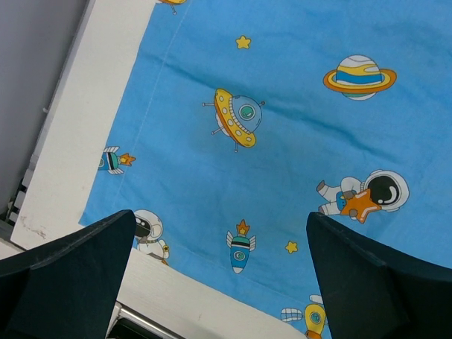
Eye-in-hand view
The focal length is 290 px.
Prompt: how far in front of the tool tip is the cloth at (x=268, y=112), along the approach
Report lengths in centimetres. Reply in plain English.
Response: The fingertips would draw level with the cloth at (x=268, y=112) after a forward move of 13.0 centimetres.

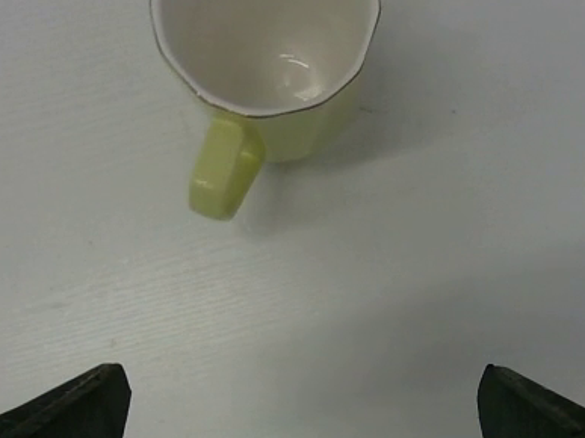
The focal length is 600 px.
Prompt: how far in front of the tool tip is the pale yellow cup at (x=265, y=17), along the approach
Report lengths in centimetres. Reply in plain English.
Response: The fingertips would draw level with the pale yellow cup at (x=265, y=17) after a forward move of 16.2 centimetres.

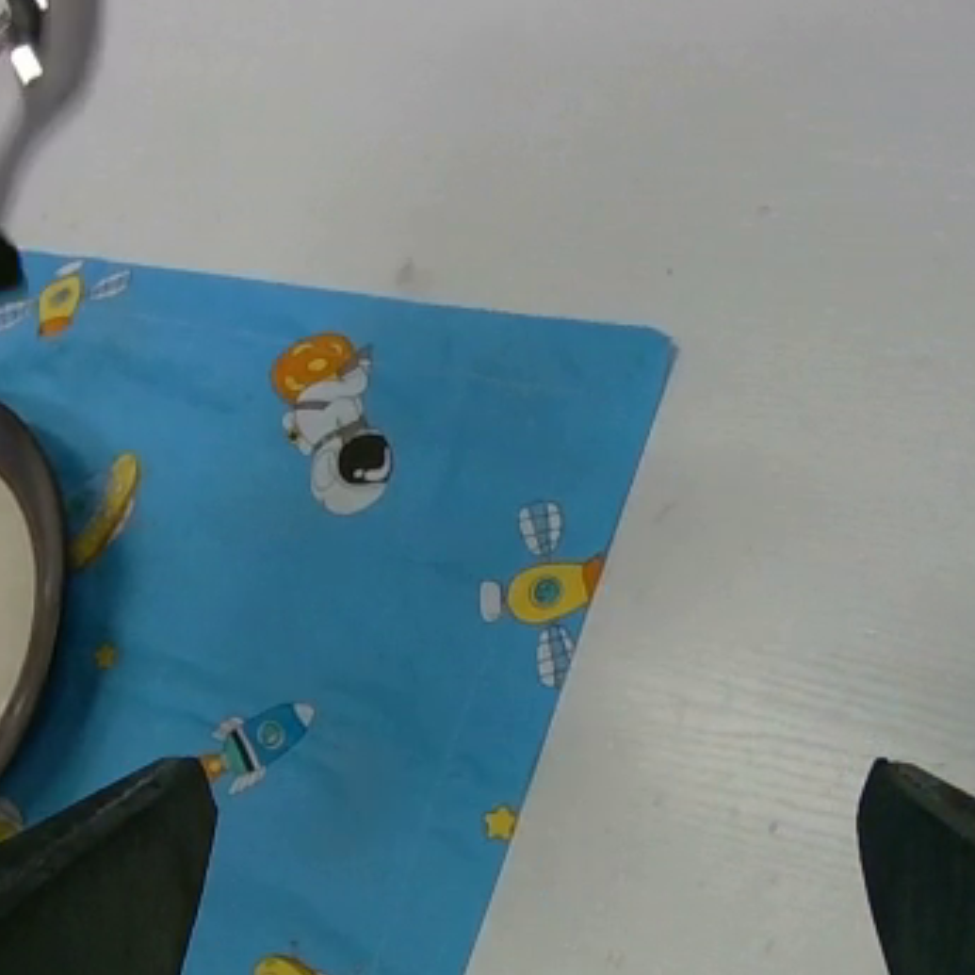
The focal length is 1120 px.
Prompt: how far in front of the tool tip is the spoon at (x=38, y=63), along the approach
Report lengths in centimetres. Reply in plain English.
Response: The fingertips would draw level with the spoon at (x=38, y=63) after a forward move of 18.9 centimetres.

